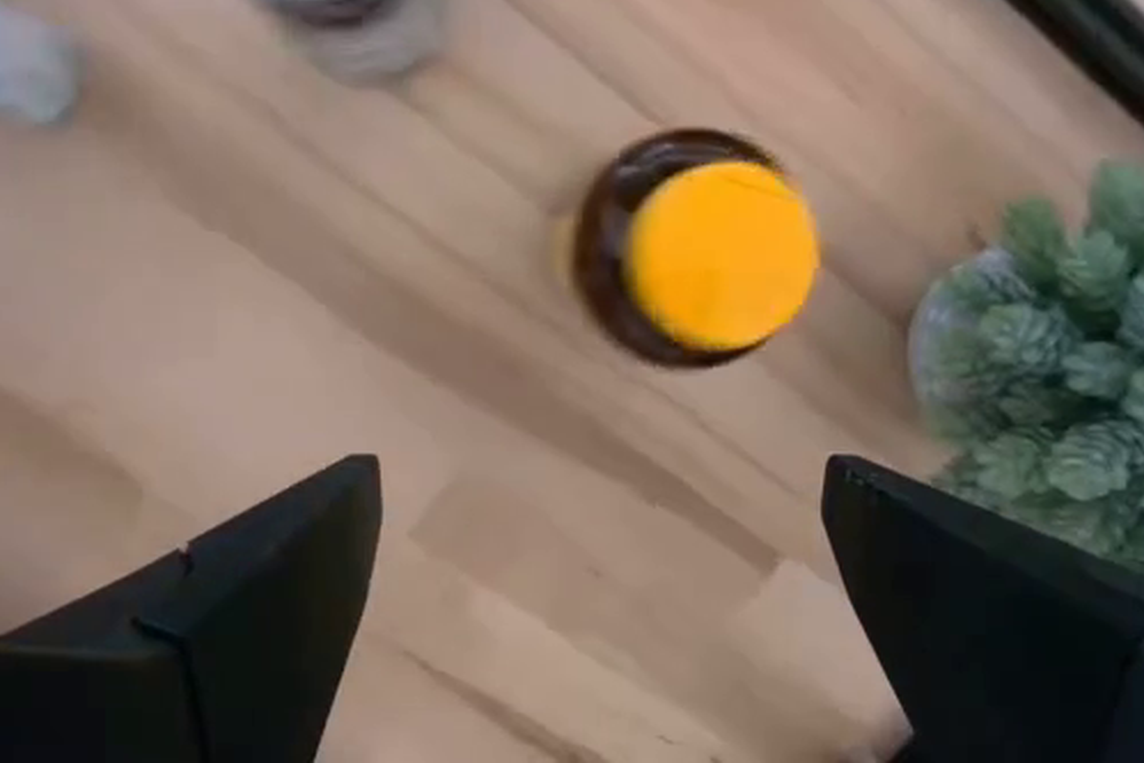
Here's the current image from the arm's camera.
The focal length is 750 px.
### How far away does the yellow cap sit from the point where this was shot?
Around 18.8cm

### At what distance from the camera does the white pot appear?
Around 26.4cm

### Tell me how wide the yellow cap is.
Around 4.9cm

